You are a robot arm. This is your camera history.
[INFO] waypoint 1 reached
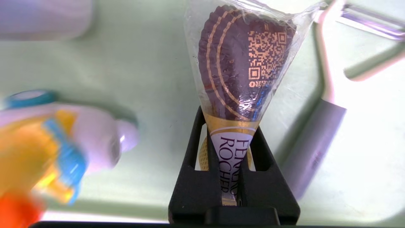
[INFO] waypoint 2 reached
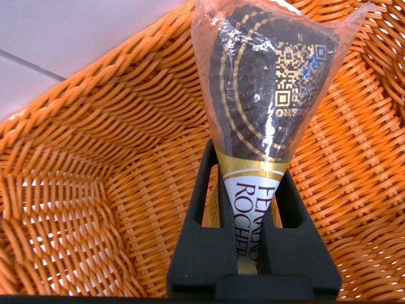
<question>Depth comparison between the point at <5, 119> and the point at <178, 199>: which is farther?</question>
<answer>My answer is the point at <178, 199>.</answer>
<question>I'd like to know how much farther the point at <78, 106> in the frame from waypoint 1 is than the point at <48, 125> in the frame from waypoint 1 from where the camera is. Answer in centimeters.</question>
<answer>4.8 cm more distance.</answer>
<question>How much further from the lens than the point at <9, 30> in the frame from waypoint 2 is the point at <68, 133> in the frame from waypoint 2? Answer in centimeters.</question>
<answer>The gap is 6.0 cm.</answer>
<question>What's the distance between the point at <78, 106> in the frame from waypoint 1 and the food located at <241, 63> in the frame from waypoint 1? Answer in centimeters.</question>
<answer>Roughly 13.6 cm.</answer>
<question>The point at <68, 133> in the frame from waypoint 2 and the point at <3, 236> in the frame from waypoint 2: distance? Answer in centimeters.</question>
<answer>I'd say 7.1 cm.</answer>
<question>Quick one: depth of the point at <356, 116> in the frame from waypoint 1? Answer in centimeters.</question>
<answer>15.4 cm, roughly.</answer>
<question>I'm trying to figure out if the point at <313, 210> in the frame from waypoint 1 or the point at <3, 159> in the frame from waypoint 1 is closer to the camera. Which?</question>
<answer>That's the point at <3, 159> in the frame from waypoint 1.</answer>
